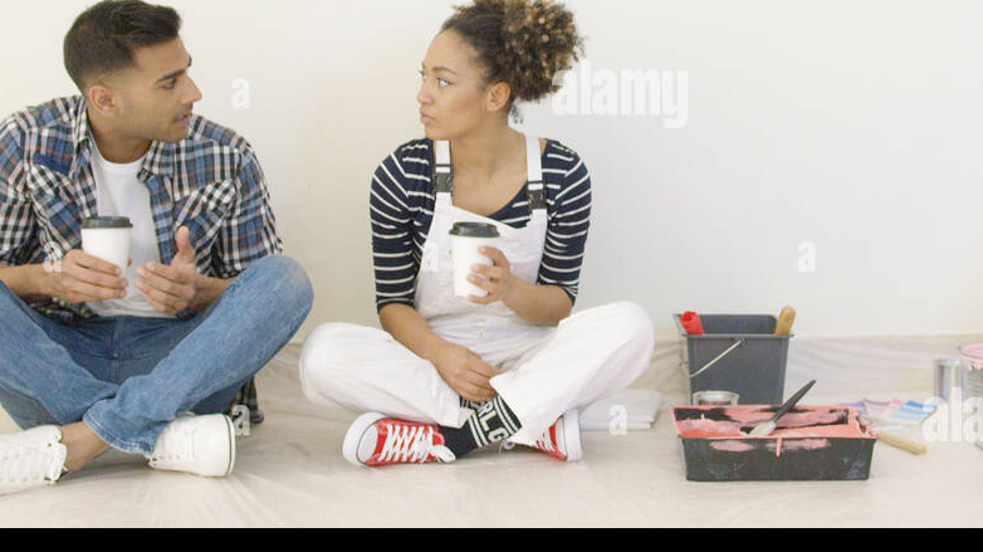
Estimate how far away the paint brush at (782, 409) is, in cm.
234.7
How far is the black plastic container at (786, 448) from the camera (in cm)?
218.8
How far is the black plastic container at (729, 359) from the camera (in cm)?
273.0
